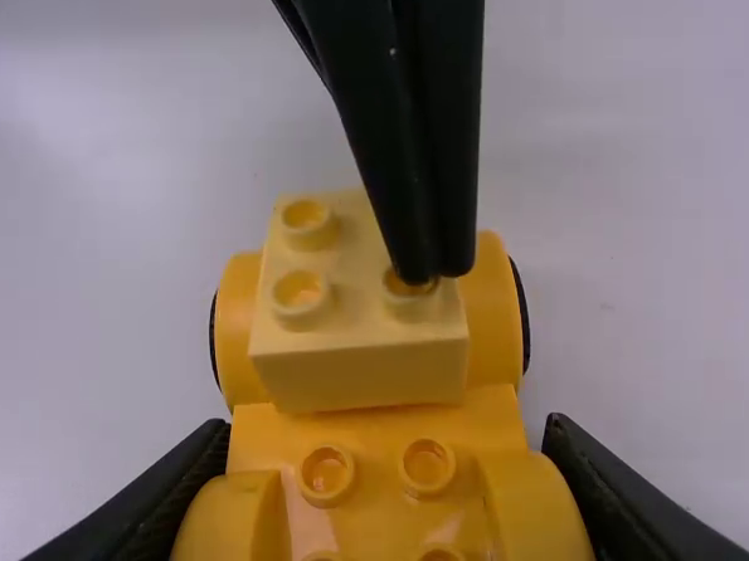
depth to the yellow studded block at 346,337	3 in
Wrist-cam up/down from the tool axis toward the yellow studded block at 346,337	up
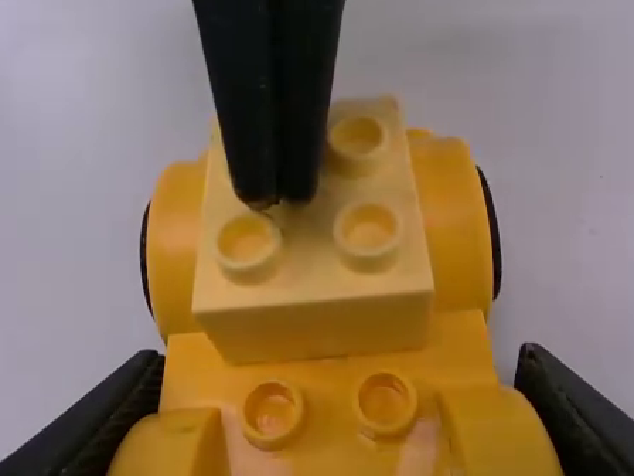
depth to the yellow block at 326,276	3 in
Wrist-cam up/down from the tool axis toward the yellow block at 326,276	up
